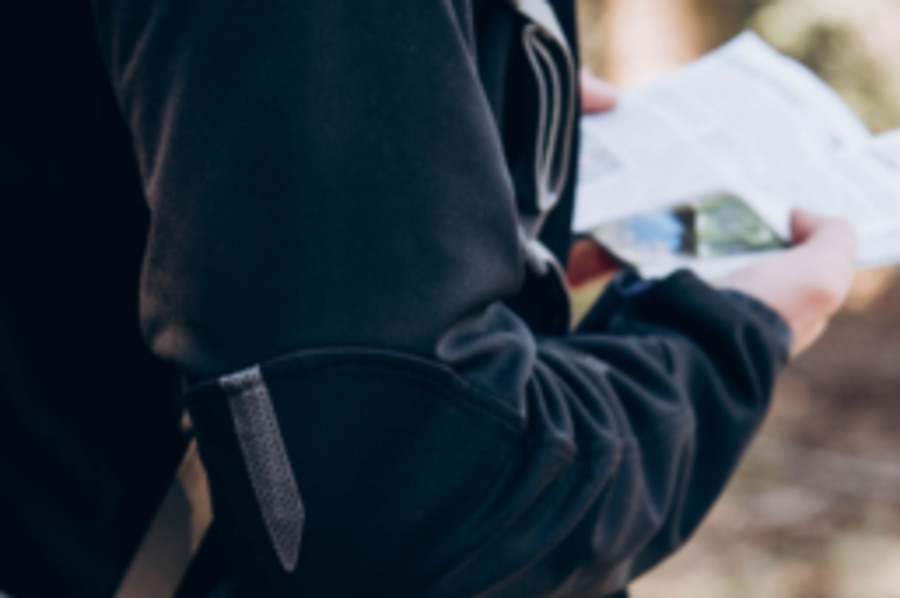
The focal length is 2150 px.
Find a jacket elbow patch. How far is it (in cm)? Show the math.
Pixel: (355, 484)
Endpoints: (208, 473), (544, 484)
Size in the image = √((544 − 208)² + (484 − 473)²) = 336 px
Actual size ≈ 12.4 cm
Distance from the camera = focal length × actual size ÷ size in the image = 2150 × 12.4 ÷ 336 = 79.3 cm
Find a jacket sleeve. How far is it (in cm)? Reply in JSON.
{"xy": [379, 250], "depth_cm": 75.7}
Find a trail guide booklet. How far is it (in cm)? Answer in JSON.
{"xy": [765, 169], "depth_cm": 114.8}
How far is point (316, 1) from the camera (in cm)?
74.9
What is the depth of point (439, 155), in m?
0.765
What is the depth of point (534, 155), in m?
0.916
